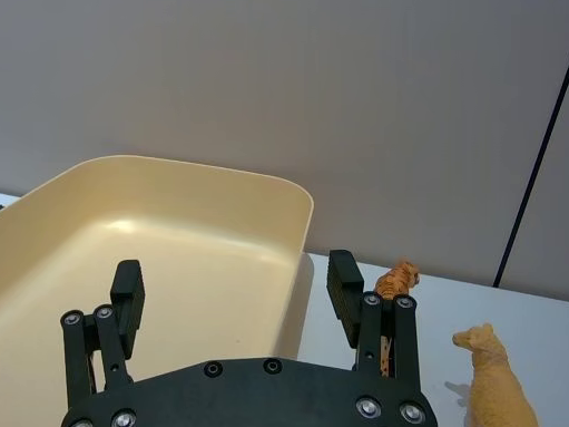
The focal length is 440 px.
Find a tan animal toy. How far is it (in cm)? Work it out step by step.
Position in the image: (496, 392)
Endpoints: (467, 400), (519, 380)
Size in the image = √((519 - 467)² + (400 - 380)²) = 56 px
Real size ≈ 3.1 cm
Depth = focal length · real size / size in the image = 440 · 3.1 / 56 = 24.4 cm
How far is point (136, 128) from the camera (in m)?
0.47
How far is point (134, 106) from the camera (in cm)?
46.0
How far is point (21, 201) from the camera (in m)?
0.39
